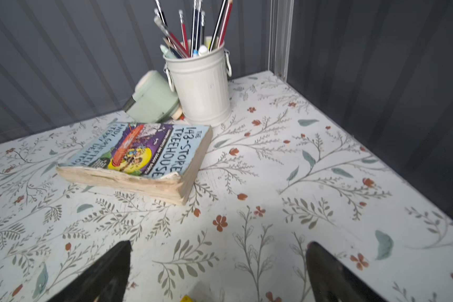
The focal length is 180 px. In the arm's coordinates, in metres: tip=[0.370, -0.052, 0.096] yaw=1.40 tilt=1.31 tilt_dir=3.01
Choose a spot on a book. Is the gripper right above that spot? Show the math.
Book: pixel (145, 158)
Spot straight below the gripper: (234, 294)
Error right in the image ~ -0.111 m
Error up in the image ~ 0.137 m
Image right, in the arm's axes = (cos(yaw), sin(yaw)) = (cos(1.40), sin(1.40)) = (0.170, 0.985)
Image up, in the arm's axes = (-sin(yaw), cos(yaw)) = (-0.985, 0.170)
Move = error right * image right + error up * image up = -0.111 * (0.170, 0.985) + 0.137 * (-0.985, 0.170) = (-0.154, -0.086) m
New position = tip + move = (0.370, -0.052) + (-0.154, -0.086) = (0.216, -0.138) m
Length of the move = sqrt((-0.154)**2 + (-0.086)**2) = 0.176 m
Lined up (within 0.02 m)? 0.176 >= 0.02, so no
